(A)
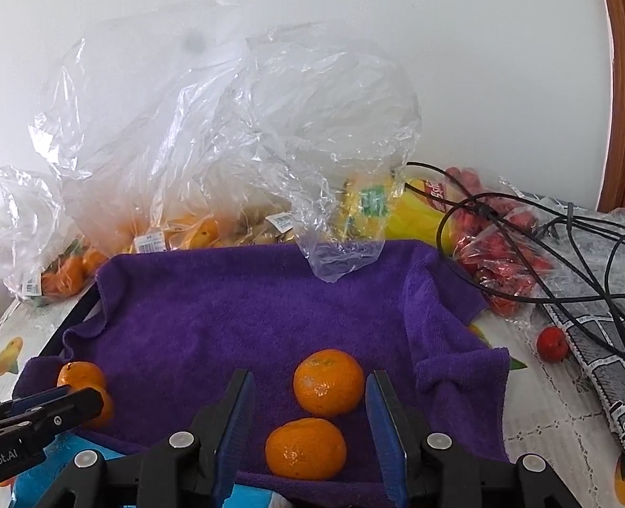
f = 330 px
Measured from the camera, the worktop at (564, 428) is 14.2 cm away.
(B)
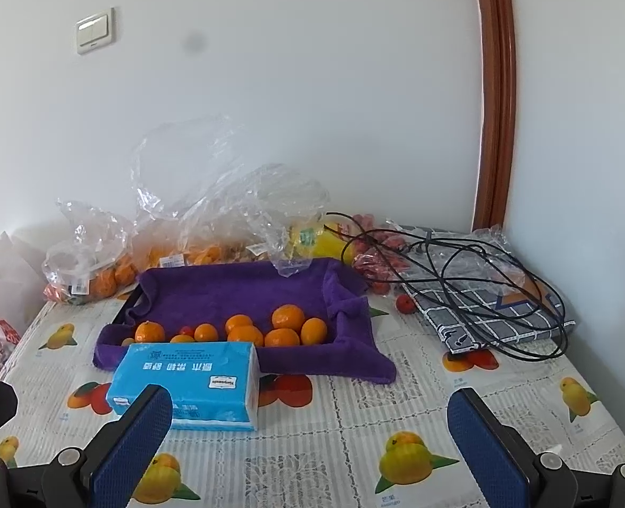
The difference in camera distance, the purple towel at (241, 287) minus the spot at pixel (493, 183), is -11.0 cm.
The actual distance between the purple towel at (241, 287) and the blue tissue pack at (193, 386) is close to 25.8 cm.
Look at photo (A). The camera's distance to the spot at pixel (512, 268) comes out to 23.4 cm.
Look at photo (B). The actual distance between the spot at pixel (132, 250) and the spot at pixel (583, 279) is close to 75.8 cm.
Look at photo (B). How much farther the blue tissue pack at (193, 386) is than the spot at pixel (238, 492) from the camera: 4.8 cm.
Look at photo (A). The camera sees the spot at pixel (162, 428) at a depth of 18.2 cm.
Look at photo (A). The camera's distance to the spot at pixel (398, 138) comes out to 21.9 cm.
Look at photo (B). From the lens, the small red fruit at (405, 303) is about 45.5 cm away.
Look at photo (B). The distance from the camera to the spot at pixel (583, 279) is 41.1 cm.
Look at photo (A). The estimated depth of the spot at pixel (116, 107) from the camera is 21.5 cm.
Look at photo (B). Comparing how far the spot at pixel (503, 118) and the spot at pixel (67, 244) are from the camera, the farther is the spot at pixel (503, 118).
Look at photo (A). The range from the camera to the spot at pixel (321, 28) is 13.4 cm.
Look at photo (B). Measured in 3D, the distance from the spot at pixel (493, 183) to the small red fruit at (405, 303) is 40.0 cm.
